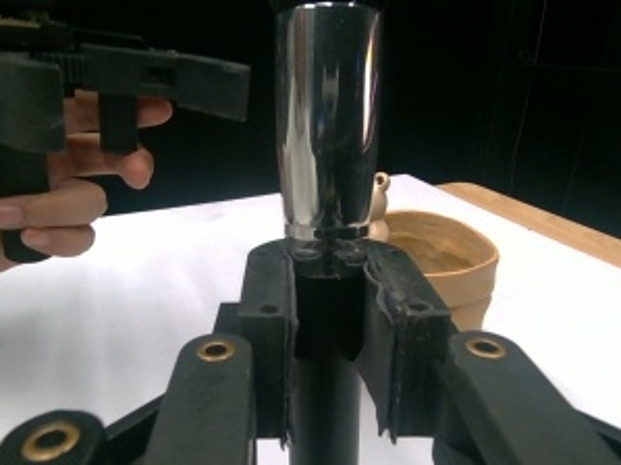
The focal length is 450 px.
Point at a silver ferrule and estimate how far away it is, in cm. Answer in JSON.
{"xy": [327, 32], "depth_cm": 7.4}
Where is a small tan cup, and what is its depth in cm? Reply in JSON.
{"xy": [453, 254], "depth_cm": 24.7}
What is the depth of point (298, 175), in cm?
8.0
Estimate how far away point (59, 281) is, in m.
0.347
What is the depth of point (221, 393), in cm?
5.3
